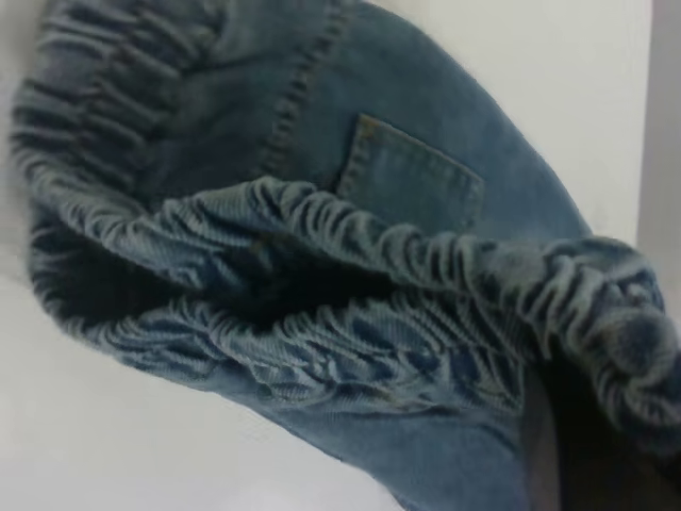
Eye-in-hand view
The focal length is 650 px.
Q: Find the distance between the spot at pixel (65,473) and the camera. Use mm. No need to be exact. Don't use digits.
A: two hundred thirty-one millimetres
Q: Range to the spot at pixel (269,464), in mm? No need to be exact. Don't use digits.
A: three hundred five millimetres
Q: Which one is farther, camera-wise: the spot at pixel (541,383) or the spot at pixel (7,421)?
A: the spot at pixel (7,421)
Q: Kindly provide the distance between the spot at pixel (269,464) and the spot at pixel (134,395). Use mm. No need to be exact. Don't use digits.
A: eighty-nine millimetres
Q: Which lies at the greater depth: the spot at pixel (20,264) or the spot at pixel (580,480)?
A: the spot at pixel (20,264)
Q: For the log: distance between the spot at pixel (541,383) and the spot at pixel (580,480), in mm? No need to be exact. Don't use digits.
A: thirty millimetres
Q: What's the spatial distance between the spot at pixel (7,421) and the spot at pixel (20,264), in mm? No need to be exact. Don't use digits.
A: fifty-three millimetres
